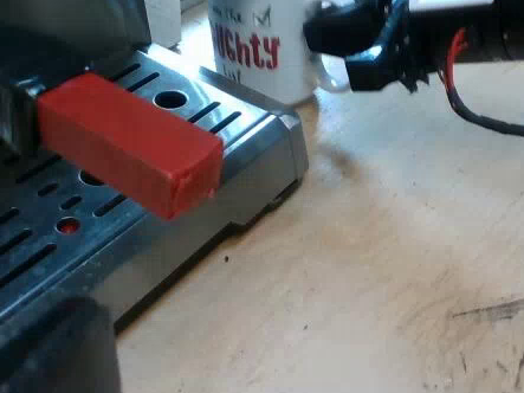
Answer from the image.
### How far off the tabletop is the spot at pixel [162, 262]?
About 3.2 cm.

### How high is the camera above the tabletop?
About 30.1 cm.

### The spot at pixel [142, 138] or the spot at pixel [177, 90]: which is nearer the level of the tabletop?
The spot at pixel [177, 90].

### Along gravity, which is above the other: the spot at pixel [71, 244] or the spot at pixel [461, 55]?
The spot at pixel [461, 55].

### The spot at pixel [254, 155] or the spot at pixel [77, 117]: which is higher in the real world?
The spot at pixel [77, 117].

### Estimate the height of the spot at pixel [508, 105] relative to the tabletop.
About 0.0 cm.

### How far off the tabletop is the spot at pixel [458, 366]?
About 0.0 cm.

